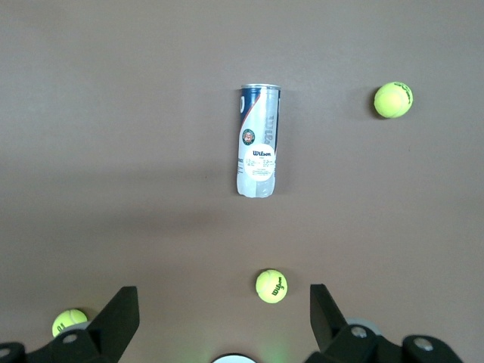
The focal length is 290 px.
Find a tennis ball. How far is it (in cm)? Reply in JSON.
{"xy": [394, 97], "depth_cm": 54.1}
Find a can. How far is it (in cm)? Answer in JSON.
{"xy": [259, 97], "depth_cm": 51.6}
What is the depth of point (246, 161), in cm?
54.1
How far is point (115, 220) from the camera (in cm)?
64.3
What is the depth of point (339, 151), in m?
0.61
